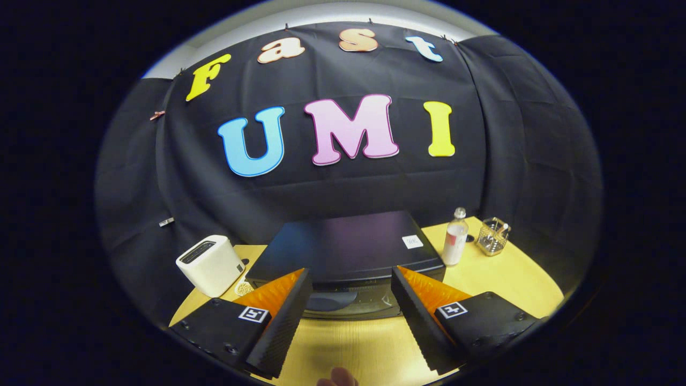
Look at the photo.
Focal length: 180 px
Q: For this photo, is the glossy black toaster oven seen at x=348, y=246 or the surface at x=314, y=102 closer to the camera?
A: The glossy black toaster oven seen at x=348, y=246 is nearer.
Q: For this photo, is the surface at x=278, y=301 or the surface at x=395, y=128 closer to the camera?
A: The surface at x=278, y=301 is nearer.
Q: For this photo, is the surface at x=282, y=117 or the surface at x=215, y=289 closer to the camera?
A: The surface at x=215, y=289 is nearer.
Q: For this photo, is the surface at x=299, y=260 or the surface at x=222, y=135 closer to the camera?
A: The surface at x=299, y=260 is nearer.
Q: From the glossy black toaster oven seen at x=348, y=246, how far is the surface at x=395, y=128, in centimeters? A rough figure will do.
A: It comes to 58 cm.
Q: Quick check: how far is the surface at x=278, y=301 from the surface at x=314, y=102, in centimeters? A rough figure will do.
A: I'd say 72 cm.
Q: Compute the norm of the vector from the surface at x=299, y=260 to the surface at x=222, y=135. Give it in centimeters. A rough figure will do.
A: Around 72 cm, point to point.
